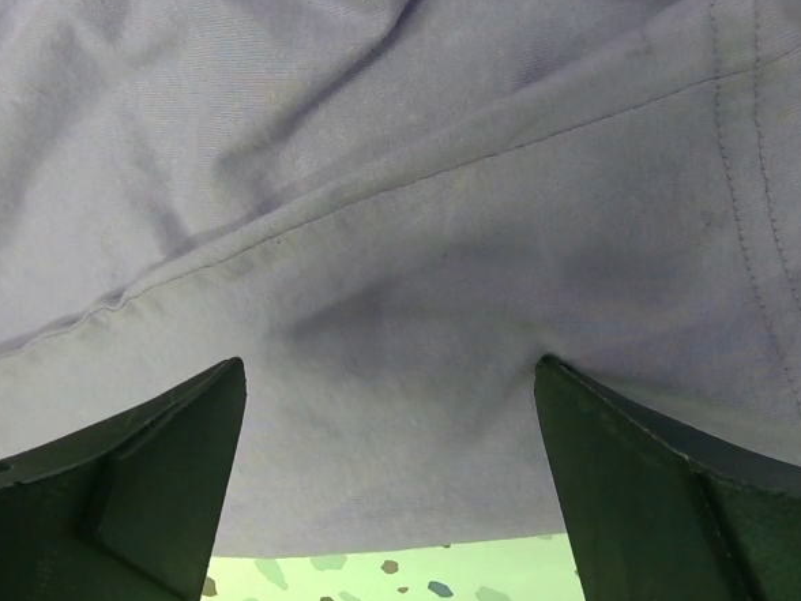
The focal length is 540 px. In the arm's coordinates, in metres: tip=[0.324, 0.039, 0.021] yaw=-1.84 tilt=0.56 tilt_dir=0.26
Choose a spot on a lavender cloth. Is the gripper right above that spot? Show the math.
Lavender cloth: at (384, 218)
Spot straight below the gripper: (405, 349)
Gap right in the image ~ -0.006 m
Gap up in the image ~ 0.040 m
Image right, in the arm's axes = (cos(yaw), sin(yaw)) = (cos(-1.84), sin(-1.84)) = (-0.266, -0.964)
Image up, in the arm's axes = (-sin(yaw), cos(yaw)) = (0.964, -0.266)
Move = gap right * image right + gap up * image up = -0.006 * (-0.266, -0.964) + 0.040 * (0.964, -0.266) = (0.040, -0.005) m
New position = tip + move = (0.324, 0.039) + (0.040, -0.005) = (0.364, 0.034) m
Length of the move = sqrt(0.040**2 + (-0.005)**2) = 0.040 m
Lined up (within 0.02 m)? 0.040 >= 0.02, so no
